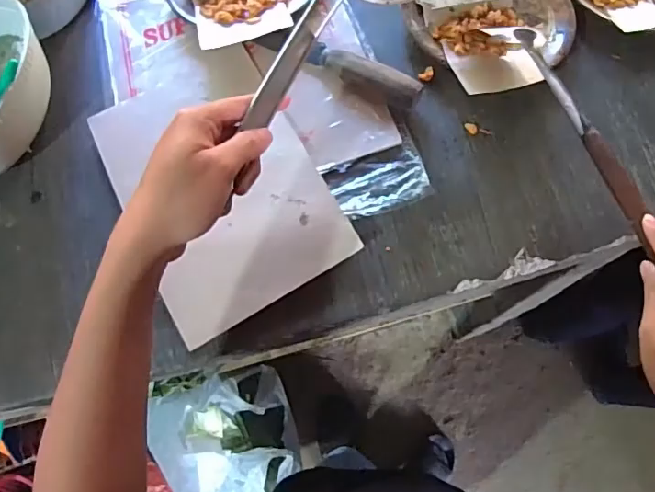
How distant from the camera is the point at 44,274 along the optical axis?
21.32 inches

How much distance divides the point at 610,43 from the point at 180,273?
0.525 m

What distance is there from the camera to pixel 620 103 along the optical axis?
54.5cm

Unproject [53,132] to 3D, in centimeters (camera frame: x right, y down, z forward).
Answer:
(-30.9, -12.5, 57.0)

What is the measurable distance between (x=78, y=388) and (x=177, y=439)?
76.1 centimetres

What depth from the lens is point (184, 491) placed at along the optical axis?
104.4cm

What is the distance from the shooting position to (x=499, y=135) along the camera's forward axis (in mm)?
544

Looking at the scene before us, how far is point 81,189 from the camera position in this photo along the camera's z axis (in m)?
0.558

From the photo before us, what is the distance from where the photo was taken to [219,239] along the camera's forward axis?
0.524m

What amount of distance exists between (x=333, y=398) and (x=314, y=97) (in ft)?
3.227

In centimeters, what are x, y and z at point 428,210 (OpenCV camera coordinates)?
(9.5, -3.3, 52.7)

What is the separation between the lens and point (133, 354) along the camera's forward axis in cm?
34.0

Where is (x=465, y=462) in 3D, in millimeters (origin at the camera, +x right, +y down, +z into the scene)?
(346, 561, 1359)

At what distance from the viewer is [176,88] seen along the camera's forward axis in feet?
1.864

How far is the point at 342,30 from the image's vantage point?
1.902ft

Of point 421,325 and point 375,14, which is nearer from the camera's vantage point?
point 375,14

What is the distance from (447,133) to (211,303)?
0.280 metres

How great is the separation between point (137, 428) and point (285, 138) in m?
0.311

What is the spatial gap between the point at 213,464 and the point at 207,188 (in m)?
0.830
